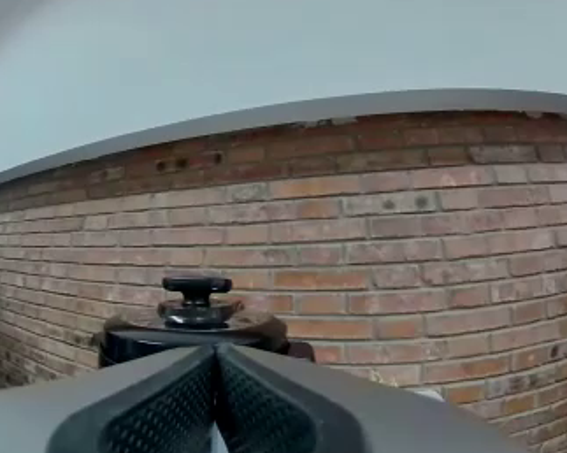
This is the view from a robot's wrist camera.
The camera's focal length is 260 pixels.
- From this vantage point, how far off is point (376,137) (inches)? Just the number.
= 27.0
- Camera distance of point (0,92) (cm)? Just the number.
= 78.1
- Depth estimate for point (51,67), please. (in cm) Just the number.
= 73.0
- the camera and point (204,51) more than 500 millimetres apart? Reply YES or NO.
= YES.
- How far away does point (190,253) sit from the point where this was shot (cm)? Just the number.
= 69.1
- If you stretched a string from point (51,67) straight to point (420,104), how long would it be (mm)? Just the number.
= 1329
